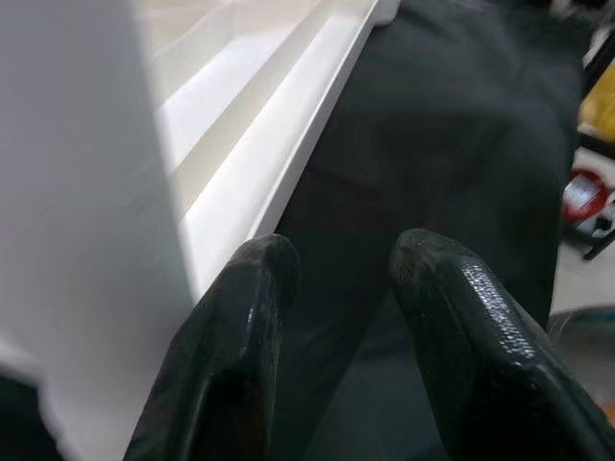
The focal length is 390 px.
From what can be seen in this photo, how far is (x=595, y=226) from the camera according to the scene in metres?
0.991

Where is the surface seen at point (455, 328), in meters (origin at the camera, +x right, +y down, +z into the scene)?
(0.024, 0.016, 0.063)

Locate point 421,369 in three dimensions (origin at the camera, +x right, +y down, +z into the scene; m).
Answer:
(0.022, 0.027, 0.075)

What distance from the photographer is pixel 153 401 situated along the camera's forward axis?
0.060m

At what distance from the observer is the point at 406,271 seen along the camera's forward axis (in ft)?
0.281

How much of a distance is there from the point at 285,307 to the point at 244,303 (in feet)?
0.052

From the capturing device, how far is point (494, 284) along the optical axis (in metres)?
0.065

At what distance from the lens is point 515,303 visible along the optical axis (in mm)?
62

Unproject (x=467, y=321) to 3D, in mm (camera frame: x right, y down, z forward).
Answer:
(25, 14, 62)

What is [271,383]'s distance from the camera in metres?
0.068

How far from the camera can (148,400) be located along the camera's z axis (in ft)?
0.199

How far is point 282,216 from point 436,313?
5.12 inches

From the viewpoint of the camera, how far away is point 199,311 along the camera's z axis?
0.213 ft

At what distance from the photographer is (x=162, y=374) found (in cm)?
6.1
